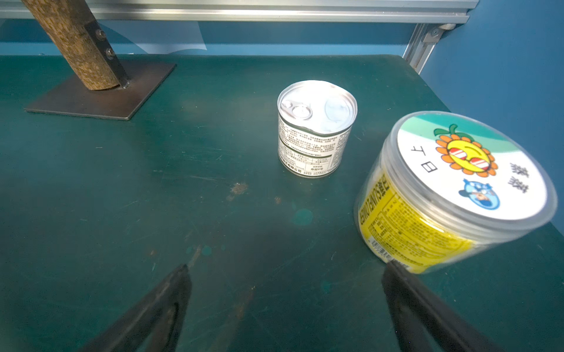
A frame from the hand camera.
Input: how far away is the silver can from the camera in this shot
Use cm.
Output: 19.8
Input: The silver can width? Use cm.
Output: 6.7
